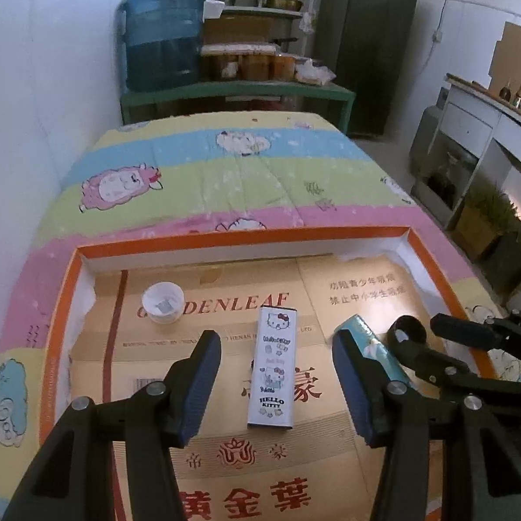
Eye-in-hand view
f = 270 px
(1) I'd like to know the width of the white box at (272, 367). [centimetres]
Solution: 2.4 centimetres
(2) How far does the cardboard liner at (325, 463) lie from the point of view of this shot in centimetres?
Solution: 12.5 centimetres
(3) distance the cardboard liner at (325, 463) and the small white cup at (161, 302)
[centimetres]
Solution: 14.9 centimetres
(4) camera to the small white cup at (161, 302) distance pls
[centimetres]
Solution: 17.3 centimetres
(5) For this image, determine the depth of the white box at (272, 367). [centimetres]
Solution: 14.9 centimetres
